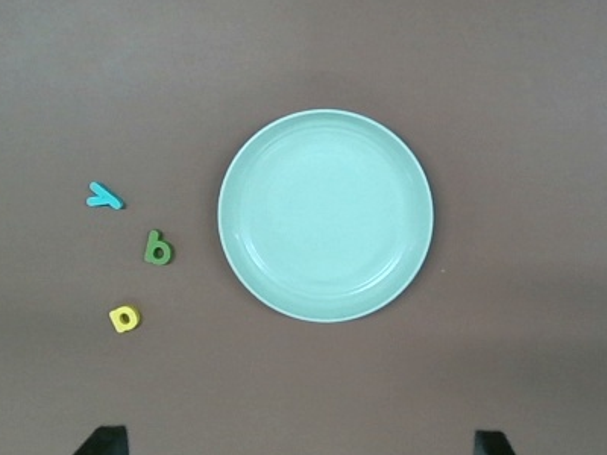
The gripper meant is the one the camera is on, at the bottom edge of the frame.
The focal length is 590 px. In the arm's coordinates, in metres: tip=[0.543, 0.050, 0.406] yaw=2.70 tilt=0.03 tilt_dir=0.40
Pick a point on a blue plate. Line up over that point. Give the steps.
Blue plate: at (327, 197)
Where the gripper would land: (339, 232)
Offset right in the image ≈ -0.011 m
Offset up in the image ≈ 0.033 m
Image right, in the arm's axes = (cos(yaw), sin(yaw)) = (cos(2.70), sin(2.70)) = (-0.904, 0.427)
Image up, in the arm's axes = (-sin(yaw), cos(yaw)) = (-0.427, -0.904)
Move = offset right * image right + offset up * image up = -0.011 * (-0.904, 0.427) + 0.033 * (-0.427, -0.904) = (-0.004, -0.035) m
Goal = tip + move = (0.543, 0.050) + (-0.004, -0.035) = (0.539, 0.015) m
Length of the move = sqrt((-0.004)^2 + (-0.035)^2) = 0.035 m
Lined up already (within 0.02 m)? 0.035 >= 0.02, so no
